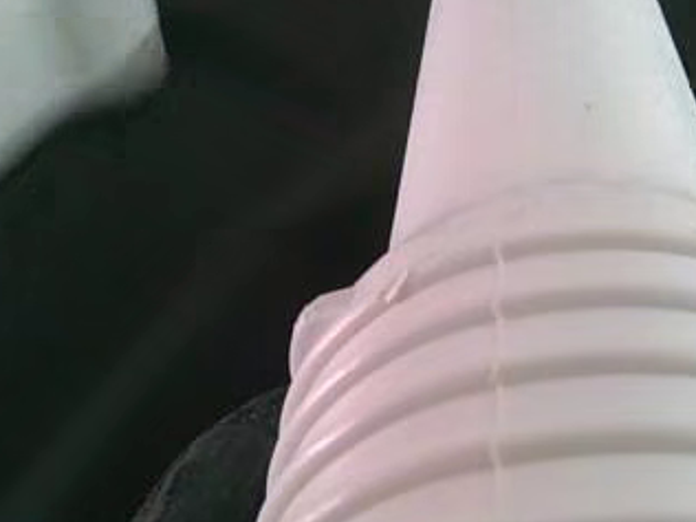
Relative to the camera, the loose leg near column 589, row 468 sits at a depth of 5.5 cm.
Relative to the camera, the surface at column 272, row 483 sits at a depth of 6.5 cm.
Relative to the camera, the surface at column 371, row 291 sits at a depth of 6.4 cm.
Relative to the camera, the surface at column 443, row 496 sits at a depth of 5.6 cm.
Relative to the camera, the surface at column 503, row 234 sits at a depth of 6.0 cm.
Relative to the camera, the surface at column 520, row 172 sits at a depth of 6.9 cm.
